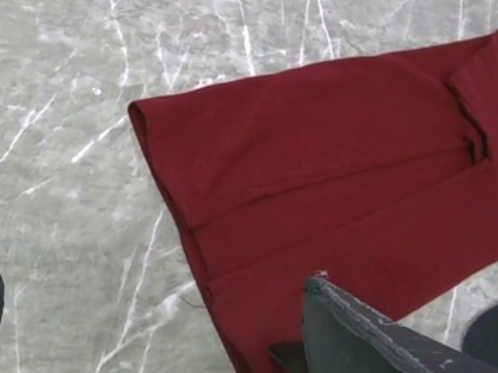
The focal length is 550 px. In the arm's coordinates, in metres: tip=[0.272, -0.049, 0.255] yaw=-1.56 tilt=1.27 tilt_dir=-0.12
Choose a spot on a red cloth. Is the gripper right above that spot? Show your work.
Red cloth: pixel (390, 173)
Going straight down, the gripper lands at: (25, 369)
Offset right in the picture ≈ 0.323 m
Offset up in the picture ≈ 0.199 m
Picture right, in the arm's axes = (cos(yaw), sin(yaw)) = (cos(-1.56), sin(-1.56)) = (0.011, -1.000)
Picture up, in the arm's axes = (-sin(yaw), cos(yaw)) = (1.000, 0.011)
Move = offset right × picture right + offset up × picture up = 0.323 × (0.011, -1.000) + 0.199 × (1.000, 0.011) = (0.203, -0.321) m
Target = tip + move = (0.272, -0.049) + (0.203, -0.321) = (0.475, -0.370) m
Length of the move = √(0.203² + (-0.321)²) = 0.380 m
Lined up (within 0.02 m)? 0.380 ≥ 0.02, so no
